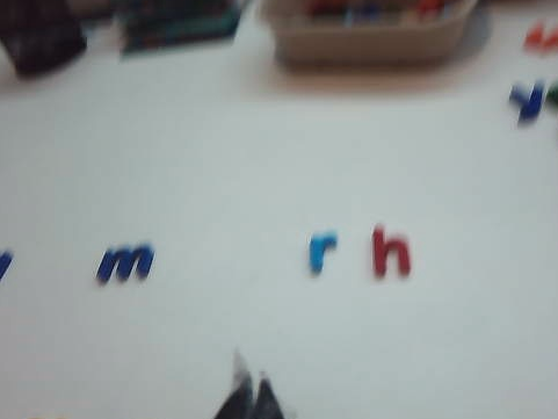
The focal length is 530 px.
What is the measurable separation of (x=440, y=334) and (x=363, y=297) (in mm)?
45

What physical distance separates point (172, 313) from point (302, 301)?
3.07 inches

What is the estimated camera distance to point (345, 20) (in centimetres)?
48.6

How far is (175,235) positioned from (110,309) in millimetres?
63

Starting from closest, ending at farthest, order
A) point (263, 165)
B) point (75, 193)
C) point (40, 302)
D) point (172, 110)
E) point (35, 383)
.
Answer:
point (35, 383) → point (40, 302) → point (263, 165) → point (75, 193) → point (172, 110)

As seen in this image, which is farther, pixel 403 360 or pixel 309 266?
pixel 309 266

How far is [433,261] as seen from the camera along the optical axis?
11.71 inches

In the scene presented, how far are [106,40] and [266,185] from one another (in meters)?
0.352

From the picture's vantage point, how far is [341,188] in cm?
35.5

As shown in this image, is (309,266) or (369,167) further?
(369,167)

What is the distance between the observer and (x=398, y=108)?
0.398m

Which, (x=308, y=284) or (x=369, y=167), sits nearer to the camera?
(x=308, y=284)

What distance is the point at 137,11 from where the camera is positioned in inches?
22.39

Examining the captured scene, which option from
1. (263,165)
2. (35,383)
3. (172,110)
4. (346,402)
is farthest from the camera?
(172,110)

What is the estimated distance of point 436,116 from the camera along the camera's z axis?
38.1cm

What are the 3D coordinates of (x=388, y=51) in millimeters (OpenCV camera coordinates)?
(88, -127, 416)

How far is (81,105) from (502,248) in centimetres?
40.9

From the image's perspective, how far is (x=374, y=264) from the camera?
0.303 metres

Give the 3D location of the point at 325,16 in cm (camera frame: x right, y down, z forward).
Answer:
(4.4, -18.5, 49.7)

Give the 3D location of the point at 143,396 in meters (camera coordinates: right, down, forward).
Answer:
(-0.070, 0.097, 0.284)

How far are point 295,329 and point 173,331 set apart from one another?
2.81 inches

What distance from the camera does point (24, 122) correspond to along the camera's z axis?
52.2cm

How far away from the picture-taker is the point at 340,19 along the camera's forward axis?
0.489 metres
